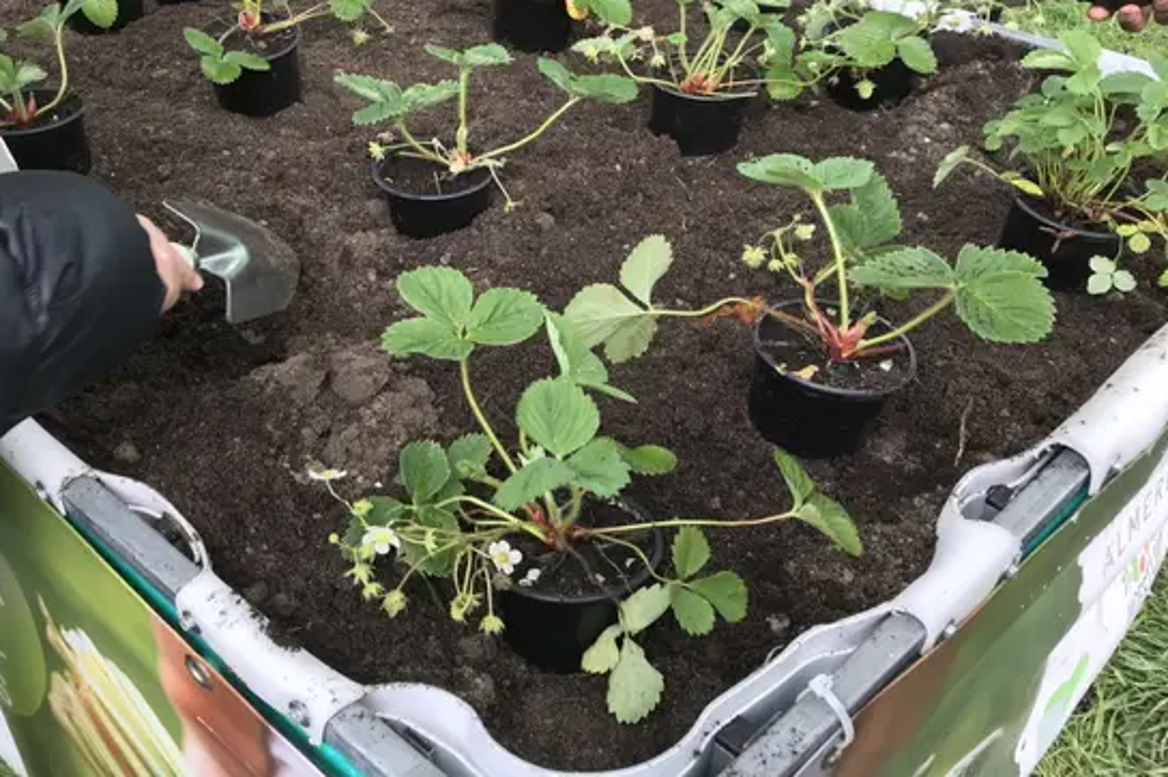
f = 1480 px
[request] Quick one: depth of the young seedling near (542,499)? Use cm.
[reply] 105
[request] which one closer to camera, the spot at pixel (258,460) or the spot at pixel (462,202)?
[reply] spot at pixel (258,460)
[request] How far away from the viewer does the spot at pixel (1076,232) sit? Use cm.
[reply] 129
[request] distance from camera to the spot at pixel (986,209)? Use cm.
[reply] 143
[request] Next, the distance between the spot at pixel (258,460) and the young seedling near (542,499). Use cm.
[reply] 23
